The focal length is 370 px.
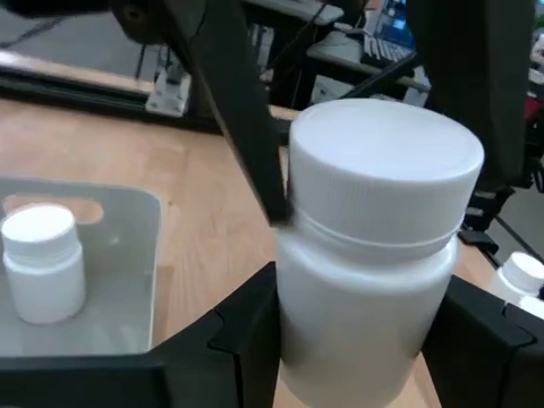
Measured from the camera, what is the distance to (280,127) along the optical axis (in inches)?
23.16

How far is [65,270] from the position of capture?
9.23 inches

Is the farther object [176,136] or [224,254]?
[176,136]

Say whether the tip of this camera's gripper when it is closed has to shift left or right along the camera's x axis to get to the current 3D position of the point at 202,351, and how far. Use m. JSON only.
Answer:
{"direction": "left", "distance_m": 0.032}

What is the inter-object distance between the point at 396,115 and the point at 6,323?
0.923 ft

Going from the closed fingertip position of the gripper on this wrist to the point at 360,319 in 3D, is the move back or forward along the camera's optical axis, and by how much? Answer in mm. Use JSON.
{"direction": "back", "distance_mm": 41}

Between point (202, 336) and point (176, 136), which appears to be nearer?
point (202, 336)

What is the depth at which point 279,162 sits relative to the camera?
7.0cm

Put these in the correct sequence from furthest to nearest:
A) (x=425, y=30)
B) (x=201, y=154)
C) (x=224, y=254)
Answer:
(x=201, y=154) → (x=224, y=254) → (x=425, y=30)

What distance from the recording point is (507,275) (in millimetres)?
321

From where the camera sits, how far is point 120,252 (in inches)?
11.23

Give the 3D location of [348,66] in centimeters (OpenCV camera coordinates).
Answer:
(20.9, -37.3, 97.9)

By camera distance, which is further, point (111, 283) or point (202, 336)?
point (111, 283)

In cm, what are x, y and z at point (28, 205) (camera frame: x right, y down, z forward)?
(-15.9, 0.1, 25.7)

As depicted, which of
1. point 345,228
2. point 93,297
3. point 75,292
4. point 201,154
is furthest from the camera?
point 201,154

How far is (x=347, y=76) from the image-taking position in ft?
3.263

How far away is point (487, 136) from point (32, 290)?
253 millimetres

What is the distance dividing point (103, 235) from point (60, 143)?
229 millimetres

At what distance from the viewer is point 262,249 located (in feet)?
1.199

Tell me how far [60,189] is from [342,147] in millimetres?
247

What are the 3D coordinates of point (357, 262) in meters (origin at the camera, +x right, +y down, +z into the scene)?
(0.015, 0.010, 0.063)

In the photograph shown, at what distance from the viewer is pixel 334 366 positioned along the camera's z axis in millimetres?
76

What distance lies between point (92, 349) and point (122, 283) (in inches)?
2.24

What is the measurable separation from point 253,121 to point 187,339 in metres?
0.041

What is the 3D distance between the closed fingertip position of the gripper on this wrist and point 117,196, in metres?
0.204

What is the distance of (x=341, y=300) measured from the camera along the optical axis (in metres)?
0.066

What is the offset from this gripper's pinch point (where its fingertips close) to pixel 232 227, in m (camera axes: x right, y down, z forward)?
(-0.061, 0.004, 0.279)
